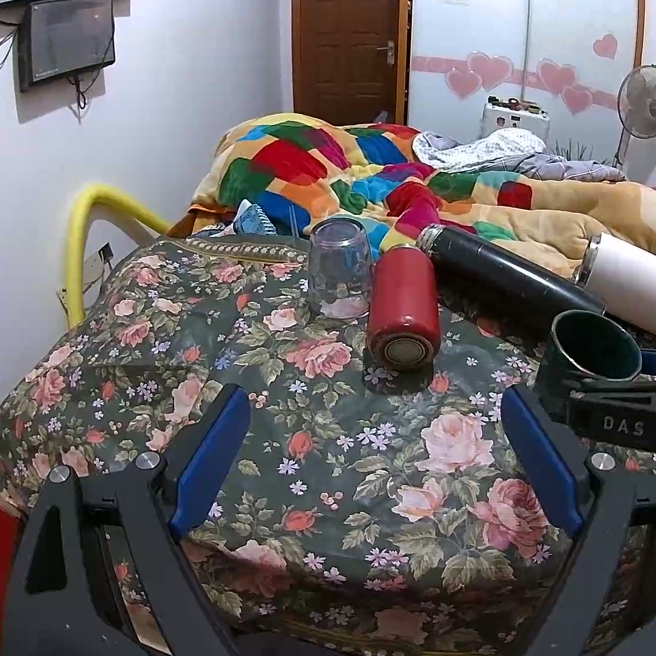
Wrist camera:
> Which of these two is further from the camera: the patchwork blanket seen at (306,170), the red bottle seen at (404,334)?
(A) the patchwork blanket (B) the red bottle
A
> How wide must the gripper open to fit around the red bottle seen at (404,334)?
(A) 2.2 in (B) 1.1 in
A
